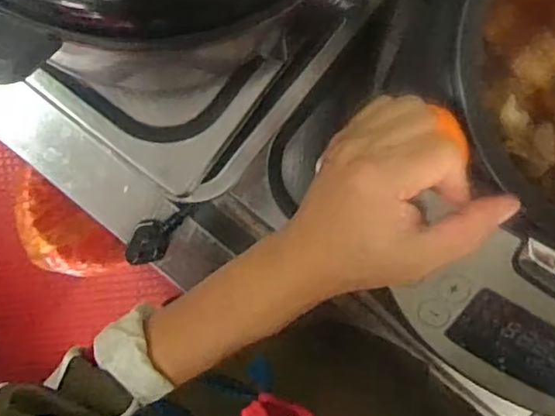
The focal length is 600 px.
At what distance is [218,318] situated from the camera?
351 millimetres

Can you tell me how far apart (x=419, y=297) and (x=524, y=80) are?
15.1 centimetres

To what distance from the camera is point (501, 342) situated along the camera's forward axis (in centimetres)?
35.8

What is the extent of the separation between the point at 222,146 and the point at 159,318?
0.493 feet

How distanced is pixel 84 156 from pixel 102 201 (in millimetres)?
40

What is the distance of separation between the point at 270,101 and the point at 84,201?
175 mm

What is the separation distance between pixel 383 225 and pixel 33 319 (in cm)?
119.9

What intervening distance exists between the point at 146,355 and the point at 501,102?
259 millimetres

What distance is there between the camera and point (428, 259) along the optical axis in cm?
32.0

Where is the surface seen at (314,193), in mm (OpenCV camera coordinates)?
(19, -9, 335)

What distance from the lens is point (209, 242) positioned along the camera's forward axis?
0.505 meters

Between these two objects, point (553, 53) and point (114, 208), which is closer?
point (553, 53)

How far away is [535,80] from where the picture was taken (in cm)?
38.0

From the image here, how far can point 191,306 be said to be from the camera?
36.2cm

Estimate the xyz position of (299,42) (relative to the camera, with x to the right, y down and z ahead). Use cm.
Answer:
(1.6, -12.6, 44.4)

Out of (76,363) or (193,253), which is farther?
(193,253)

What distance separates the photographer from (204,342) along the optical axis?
34.8cm

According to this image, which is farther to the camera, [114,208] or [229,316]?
[114,208]

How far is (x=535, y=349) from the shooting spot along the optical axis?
35.9 cm

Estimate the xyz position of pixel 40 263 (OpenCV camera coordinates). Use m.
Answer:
(-0.404, 0.094, 0.995)

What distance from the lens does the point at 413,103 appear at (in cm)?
32.5
